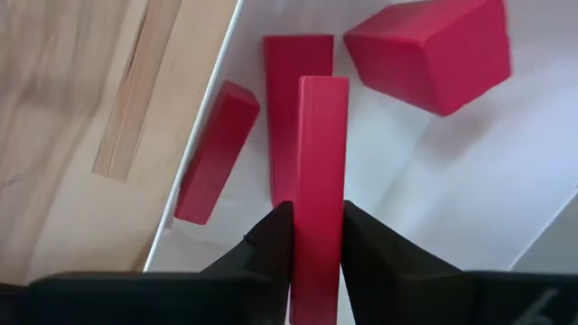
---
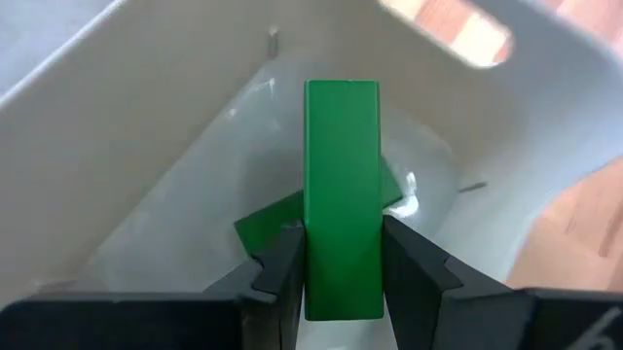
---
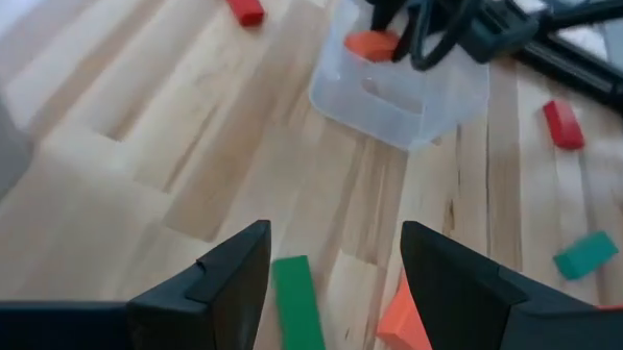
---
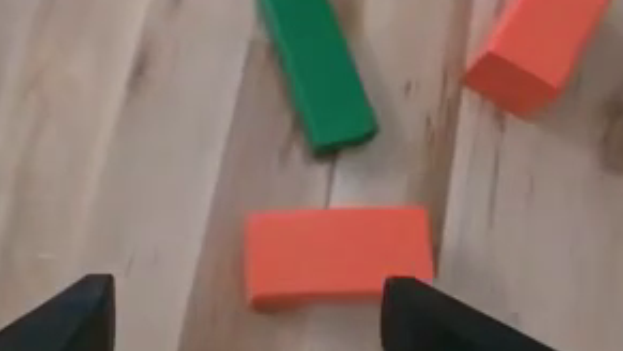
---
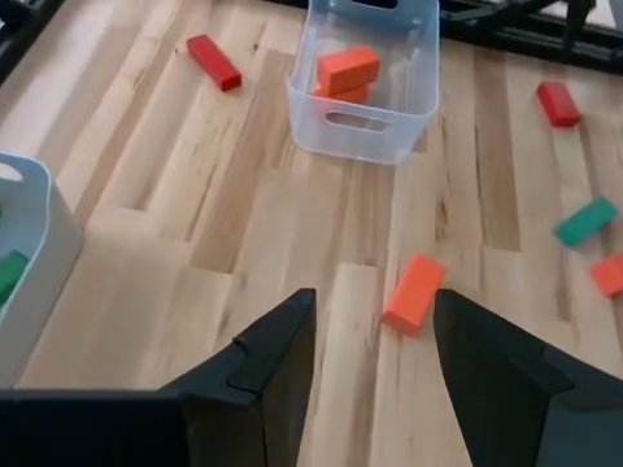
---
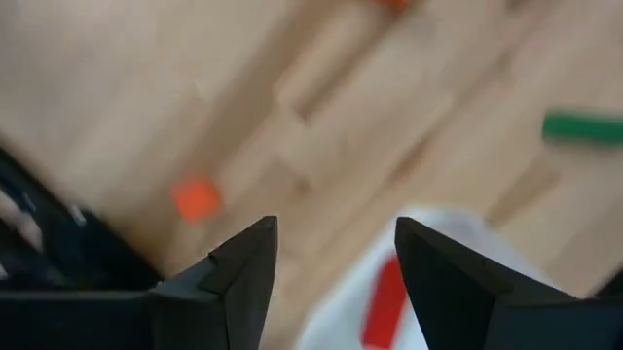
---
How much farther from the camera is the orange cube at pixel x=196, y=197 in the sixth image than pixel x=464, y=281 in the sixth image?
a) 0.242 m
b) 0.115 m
a
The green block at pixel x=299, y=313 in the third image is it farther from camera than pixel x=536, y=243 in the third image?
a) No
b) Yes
a
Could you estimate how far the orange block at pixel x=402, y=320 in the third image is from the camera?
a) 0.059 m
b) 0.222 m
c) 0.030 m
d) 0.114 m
b
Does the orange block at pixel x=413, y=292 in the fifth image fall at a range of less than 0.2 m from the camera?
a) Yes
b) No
b
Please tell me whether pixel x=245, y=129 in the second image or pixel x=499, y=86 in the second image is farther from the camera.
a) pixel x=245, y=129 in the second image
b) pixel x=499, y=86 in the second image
a
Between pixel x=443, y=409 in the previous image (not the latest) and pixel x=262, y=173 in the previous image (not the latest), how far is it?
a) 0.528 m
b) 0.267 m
b
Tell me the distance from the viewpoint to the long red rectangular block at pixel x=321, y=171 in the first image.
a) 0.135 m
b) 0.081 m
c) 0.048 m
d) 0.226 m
b
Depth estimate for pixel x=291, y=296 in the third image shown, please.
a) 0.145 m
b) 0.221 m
b
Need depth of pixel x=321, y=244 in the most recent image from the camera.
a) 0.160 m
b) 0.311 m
b
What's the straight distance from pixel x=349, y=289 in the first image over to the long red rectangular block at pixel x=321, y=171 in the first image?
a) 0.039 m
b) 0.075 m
a
